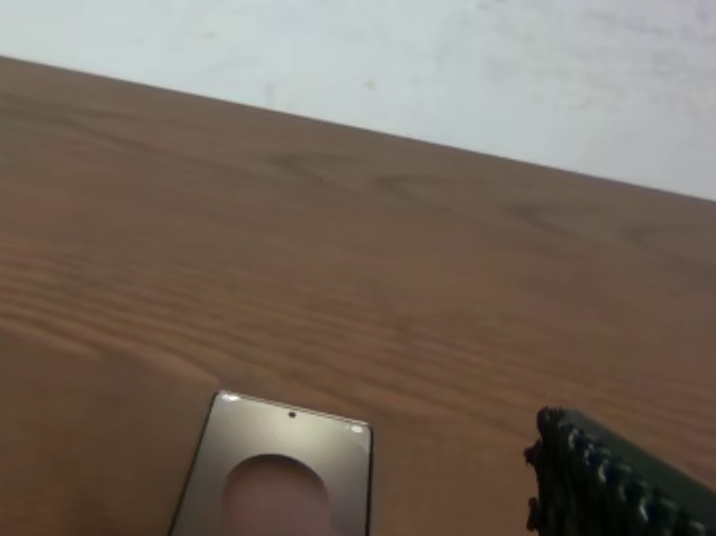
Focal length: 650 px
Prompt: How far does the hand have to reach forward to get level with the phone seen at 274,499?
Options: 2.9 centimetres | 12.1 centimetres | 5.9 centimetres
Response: 12.1 centimetres

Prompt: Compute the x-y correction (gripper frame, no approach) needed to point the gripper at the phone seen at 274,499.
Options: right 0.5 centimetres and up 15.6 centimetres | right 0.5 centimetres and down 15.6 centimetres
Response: right 0.5 centimetres and down 15.6 centimetres

